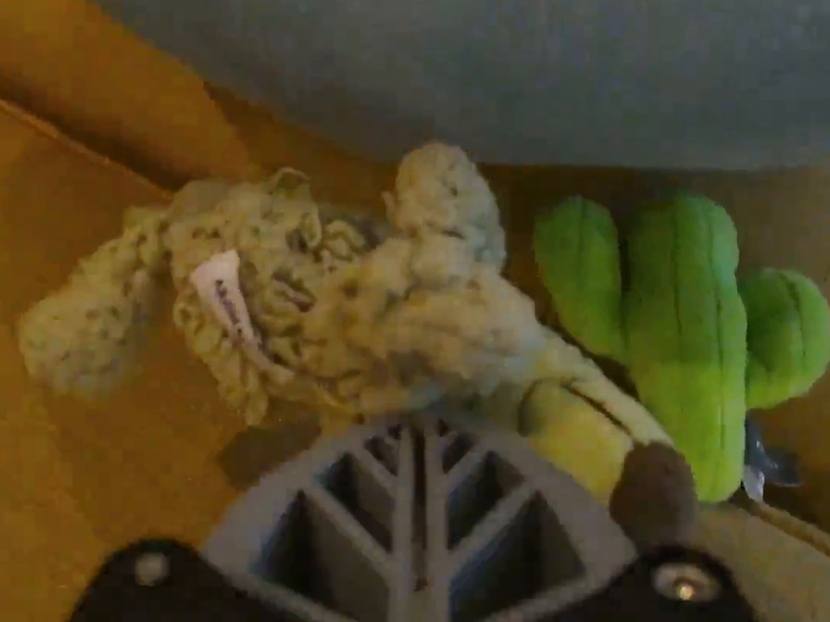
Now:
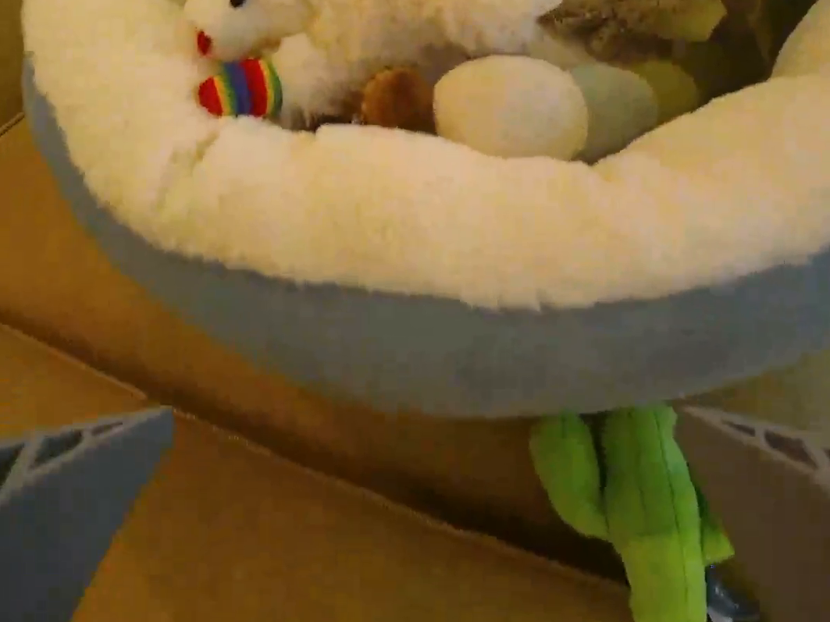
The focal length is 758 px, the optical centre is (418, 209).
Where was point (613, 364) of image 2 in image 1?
[720, 70]
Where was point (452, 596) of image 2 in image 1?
hidden
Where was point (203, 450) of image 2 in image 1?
[115, 200]
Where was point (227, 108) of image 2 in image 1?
out of view
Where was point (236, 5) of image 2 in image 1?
out of view
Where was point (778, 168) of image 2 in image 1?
out of view
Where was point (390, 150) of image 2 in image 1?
out of view
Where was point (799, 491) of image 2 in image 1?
on the gripper
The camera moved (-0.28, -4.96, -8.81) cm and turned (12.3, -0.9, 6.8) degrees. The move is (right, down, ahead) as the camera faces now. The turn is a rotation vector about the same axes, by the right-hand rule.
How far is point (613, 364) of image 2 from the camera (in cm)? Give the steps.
Match in image 1: (720, 70)
Lens distortion: small
Corrected for the turn = (720, 70) rotated by (-12.3, 0.9, -6.8) degrees = (719, 199)
Shift in y = 199 - 364 = -165 px
Pixels from centre = 199 - 209 = -10 px
Depth = (focal length · move down - pixels from centre · move ahead) / shift = (758 · (-4.96) - (-10) · (-8.81)) / (-165) = (-3759.68 - 88.1) / (-165) = -3847.78 / (-165) = 23.3 cm
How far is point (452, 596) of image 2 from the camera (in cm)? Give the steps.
Match in image 1: hidden, so can't triangulate
Estimated depth ≈ 30.7 cm
